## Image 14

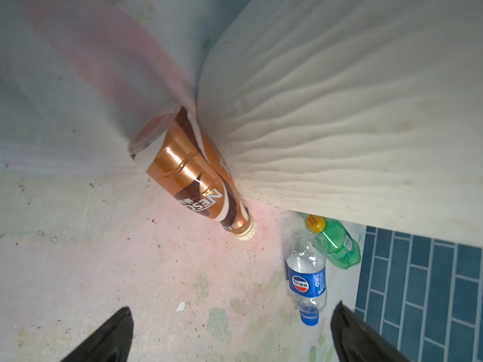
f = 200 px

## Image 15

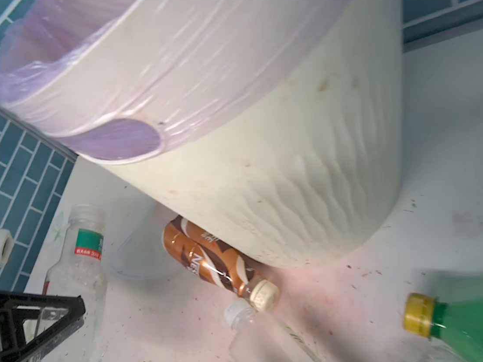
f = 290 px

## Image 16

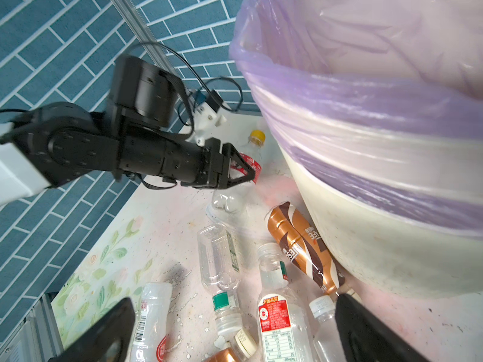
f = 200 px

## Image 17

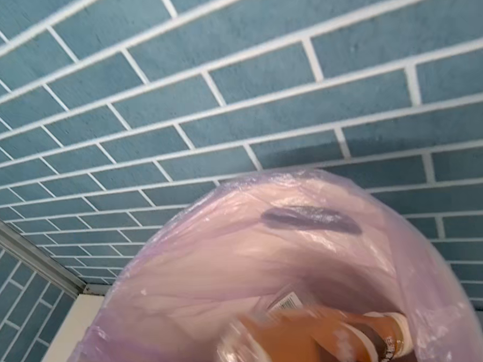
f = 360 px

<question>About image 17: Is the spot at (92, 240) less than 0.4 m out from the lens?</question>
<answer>no</answer>
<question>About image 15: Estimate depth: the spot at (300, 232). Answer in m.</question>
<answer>0.259</answer>
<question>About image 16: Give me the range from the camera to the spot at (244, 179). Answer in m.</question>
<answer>0.320</answer>
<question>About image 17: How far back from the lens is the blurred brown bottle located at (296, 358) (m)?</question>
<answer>0.209</answer>
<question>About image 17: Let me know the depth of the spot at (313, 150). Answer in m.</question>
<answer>0.342</answer>
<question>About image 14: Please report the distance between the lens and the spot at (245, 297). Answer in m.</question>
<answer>0.287</answer>
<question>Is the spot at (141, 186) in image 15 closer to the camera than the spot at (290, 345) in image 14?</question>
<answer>yes</answer>
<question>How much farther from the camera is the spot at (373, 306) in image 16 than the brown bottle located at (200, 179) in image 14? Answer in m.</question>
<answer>0.103</answer>
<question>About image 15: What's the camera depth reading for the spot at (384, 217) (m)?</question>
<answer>0.322</answer>
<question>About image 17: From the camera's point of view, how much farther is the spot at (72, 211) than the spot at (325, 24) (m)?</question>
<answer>0.347</answer>
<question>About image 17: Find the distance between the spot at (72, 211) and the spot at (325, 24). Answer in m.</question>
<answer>0.509</answer>
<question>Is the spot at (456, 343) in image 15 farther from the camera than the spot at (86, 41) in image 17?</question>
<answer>no</answer>
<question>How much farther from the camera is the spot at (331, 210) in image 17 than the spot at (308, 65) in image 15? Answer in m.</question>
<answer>0.133</answer>
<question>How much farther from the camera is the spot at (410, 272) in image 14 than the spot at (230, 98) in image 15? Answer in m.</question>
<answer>0.419</answer>
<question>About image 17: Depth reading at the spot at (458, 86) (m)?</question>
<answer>0.259</answer>
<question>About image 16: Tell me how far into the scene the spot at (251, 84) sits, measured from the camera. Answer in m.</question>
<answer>0.113</answer>
